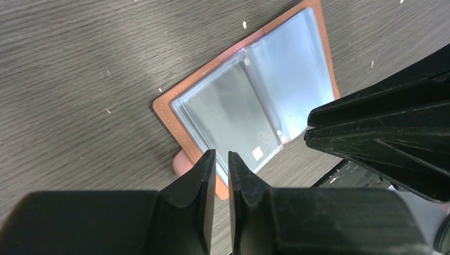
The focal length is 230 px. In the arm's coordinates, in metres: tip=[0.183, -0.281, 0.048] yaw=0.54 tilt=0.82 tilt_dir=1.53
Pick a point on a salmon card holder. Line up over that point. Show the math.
Salmon card holder: at (236, 109)
Where the gripper would land: (200, 145)
Error right in the picture ≈ 0.029 m
Error up in the picture ≈ 0.026 m
Picture right, in the arm's axes = (cos(yaw), sin(yaw)) = (cos(0.54), sin(0.54)) = (0.858, 0.514)
Picture up, in the arm's axes = (-sin(yaw), cos(yaw)) = (-0.514, 0.858)
Move = error right * picture right + error up * picture up = 0.029 * (0.858, 0.514) + 0.026 * (-0.514, 0.858) = (0.012, 0.037) m
Target = tip + move = (0.183, -0.281) + (0.012, 0.037) = (0.195, -0.244) m
Distance to move = sqrt(0.012^2 + 0.037^2) = 0.039 m
Lined up already (within 0.02 m)? 0.039 >= 0.02, so no
